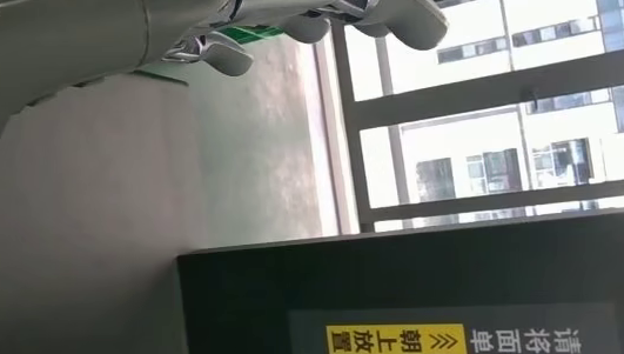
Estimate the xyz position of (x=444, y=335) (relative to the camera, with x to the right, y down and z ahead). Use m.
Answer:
(0.086, 0.103, 0.331)

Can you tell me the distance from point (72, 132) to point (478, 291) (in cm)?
28.8

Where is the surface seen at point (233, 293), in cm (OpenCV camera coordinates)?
(-6.1, 9.0, 39.6)

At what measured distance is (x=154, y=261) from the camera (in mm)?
402

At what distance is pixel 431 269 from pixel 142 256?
0.215m

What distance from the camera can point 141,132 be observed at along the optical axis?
413 mm

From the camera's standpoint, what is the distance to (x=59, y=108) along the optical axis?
333 mm

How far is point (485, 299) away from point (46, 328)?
0.269 meters

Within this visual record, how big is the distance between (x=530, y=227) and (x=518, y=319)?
0.057 metres

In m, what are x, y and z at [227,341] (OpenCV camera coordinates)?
(-0.066, 0.128, 0.398)

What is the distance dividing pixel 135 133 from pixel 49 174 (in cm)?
9.5

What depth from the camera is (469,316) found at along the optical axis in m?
0.325

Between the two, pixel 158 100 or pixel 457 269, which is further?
pixel 158 100

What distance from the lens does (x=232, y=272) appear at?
397mm

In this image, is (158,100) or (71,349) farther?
(158,100)

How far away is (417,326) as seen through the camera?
338 millimetres

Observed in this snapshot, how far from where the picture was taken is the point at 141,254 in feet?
1.277

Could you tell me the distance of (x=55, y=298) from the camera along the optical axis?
1.017 feet

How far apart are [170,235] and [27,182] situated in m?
0.141

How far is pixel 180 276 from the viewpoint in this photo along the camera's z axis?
0.419 meters
